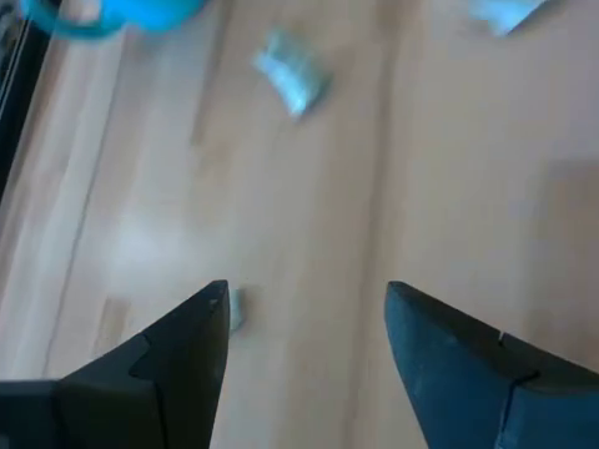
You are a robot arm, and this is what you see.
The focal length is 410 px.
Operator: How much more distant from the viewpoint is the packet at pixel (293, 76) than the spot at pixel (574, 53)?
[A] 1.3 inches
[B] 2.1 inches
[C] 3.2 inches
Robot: B
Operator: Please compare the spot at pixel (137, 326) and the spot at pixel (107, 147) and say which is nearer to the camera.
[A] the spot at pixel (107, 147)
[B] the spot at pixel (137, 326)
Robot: B
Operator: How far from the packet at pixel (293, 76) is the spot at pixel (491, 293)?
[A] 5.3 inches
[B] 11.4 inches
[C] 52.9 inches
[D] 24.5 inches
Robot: A
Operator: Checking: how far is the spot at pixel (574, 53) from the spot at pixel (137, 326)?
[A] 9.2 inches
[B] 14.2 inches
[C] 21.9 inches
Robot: A
